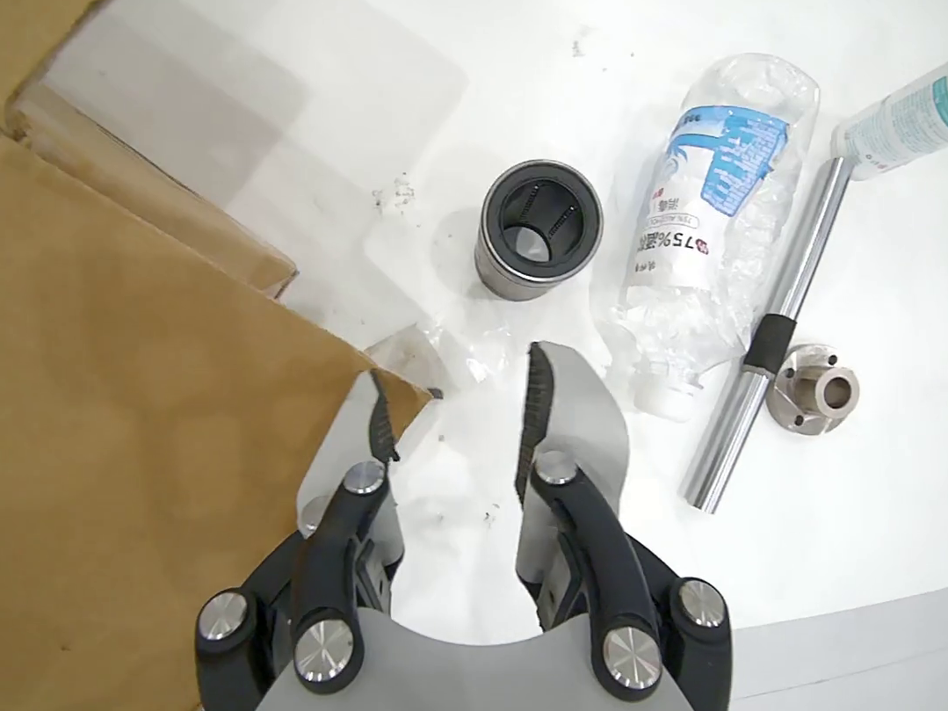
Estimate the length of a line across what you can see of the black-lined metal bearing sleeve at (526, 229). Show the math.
Actual size ≈ 5.2 cm
Edges: (480, 222), (599, 241)
Size in the image = √((599 - 480)² + (241 - 222)²) = 121 px
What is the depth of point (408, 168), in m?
0.24
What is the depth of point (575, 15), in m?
0.24
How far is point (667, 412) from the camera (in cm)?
22.1
